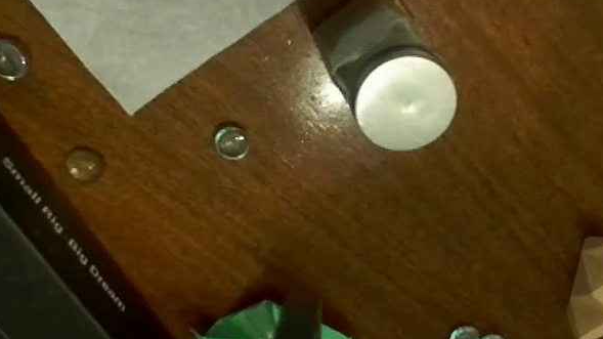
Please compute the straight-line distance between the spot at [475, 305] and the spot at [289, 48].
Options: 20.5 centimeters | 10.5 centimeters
20.5 centimeters
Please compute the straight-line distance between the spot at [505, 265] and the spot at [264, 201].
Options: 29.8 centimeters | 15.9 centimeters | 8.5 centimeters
15.9 centimeters
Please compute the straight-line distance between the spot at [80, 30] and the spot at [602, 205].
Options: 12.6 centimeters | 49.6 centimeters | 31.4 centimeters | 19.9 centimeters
31.4 centimeters
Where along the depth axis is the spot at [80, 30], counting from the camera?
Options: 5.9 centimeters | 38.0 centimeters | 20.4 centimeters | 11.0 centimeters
38.0 centimeters
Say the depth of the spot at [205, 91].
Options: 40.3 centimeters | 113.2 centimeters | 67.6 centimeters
40.3 centimeters
